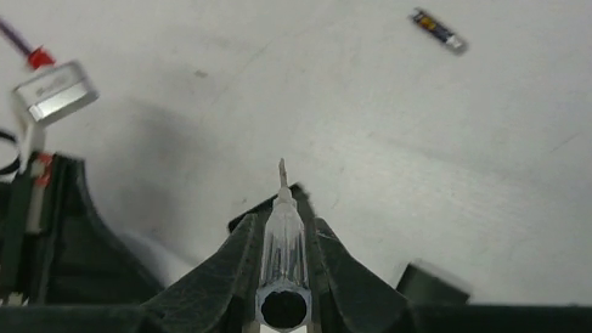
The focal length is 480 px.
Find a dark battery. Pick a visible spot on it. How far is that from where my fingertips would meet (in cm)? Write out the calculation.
Where the fingertips would meet: at (283, 228), depth ≈ 14.9 cm
Dark battery: at (426, 21), depth ≈ 31.9 cm
Ahead = object depth − fingertip depth = 31.9 − 14.9 = 17.0 cm
Right of the fingertips ≈ 9.2 cm
Down from the fingertips ≈ -11.7 cm
Distance = √(ahead² + right² + down²) = √(17.0² + 9.2² + (-11.7)²) = 22.6 cm
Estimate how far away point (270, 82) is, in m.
0.364
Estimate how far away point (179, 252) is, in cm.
37.2
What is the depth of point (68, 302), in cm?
30.7
